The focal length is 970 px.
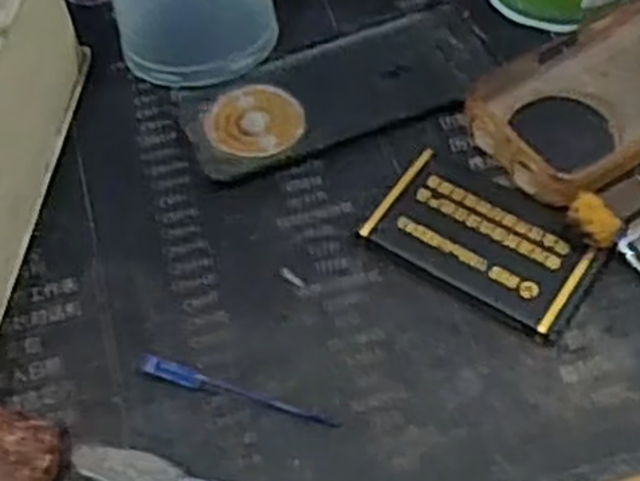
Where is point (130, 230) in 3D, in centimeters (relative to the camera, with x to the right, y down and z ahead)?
(-7.0, -0.4, 35.9)

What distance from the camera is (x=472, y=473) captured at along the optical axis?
0.990ft

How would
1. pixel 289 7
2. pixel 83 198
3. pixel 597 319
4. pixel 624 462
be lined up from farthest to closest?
pixel 289 7 → pixel 83 198 → pixel 597 319 → pixel 624 462

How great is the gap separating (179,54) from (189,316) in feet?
0.37

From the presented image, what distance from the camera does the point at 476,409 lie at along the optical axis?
314mm

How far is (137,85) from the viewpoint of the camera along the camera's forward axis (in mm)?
395

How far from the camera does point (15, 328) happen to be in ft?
1.11

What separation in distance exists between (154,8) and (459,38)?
0.12 metres

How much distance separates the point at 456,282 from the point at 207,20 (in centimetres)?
14.3

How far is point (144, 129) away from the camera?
1.266 ft

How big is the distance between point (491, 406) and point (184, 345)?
0.341 feet

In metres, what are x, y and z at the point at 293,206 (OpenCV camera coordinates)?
(-0.010, -0.013, 0.362)

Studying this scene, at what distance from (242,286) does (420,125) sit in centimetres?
9.8

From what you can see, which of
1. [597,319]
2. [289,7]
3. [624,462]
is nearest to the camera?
[624,462]

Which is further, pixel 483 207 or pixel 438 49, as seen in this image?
pixel 438 49

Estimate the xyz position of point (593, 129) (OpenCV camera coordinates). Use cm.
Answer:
(10.5, -4.2, 37.2)

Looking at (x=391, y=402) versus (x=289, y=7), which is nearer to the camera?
(x=391, y=402)

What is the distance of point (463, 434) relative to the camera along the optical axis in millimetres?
309

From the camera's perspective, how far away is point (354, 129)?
14.95 inches

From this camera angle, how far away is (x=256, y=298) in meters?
0.34

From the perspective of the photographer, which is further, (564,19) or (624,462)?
(564,19)

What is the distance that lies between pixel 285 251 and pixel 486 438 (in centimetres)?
9.8

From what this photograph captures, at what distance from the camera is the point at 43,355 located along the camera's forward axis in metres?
0.33
